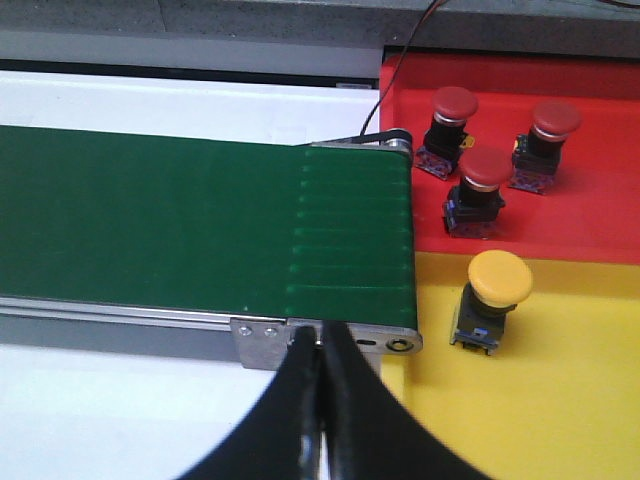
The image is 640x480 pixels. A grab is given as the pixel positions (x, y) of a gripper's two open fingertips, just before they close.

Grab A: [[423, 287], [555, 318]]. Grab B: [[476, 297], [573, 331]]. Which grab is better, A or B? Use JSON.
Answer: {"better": "A", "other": "finger_hits_object"}

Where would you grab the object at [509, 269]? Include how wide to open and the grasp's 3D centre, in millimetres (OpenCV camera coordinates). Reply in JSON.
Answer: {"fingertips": [[445, 277], [533, 322]], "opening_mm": 60, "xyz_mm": [112, 46, 323]}

